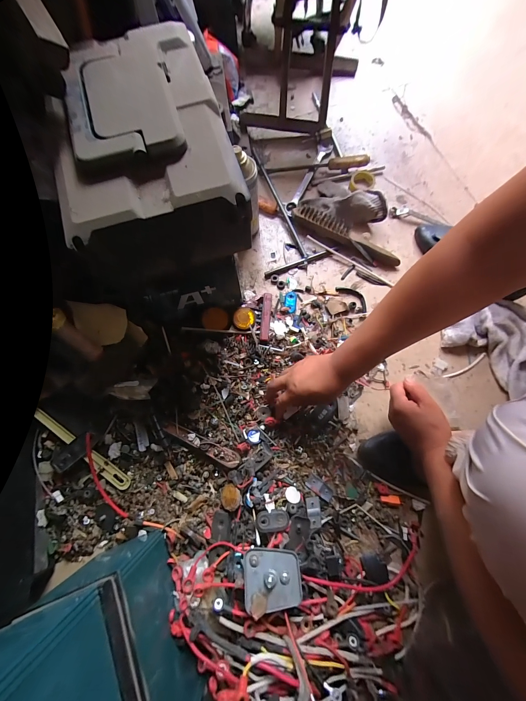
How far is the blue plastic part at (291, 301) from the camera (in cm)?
55.3
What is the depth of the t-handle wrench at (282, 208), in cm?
60.8
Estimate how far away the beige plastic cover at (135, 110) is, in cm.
30.7
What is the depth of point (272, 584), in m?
0.366
